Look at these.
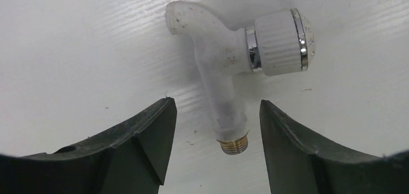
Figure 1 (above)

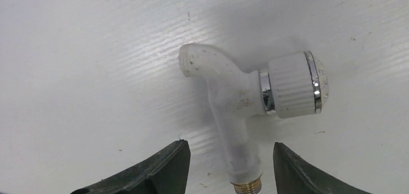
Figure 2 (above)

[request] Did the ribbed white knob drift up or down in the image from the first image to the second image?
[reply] down
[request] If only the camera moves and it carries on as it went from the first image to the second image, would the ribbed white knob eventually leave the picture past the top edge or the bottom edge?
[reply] the bottom edge
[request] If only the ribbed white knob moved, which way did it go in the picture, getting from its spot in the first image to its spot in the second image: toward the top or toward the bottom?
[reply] toward the bottom
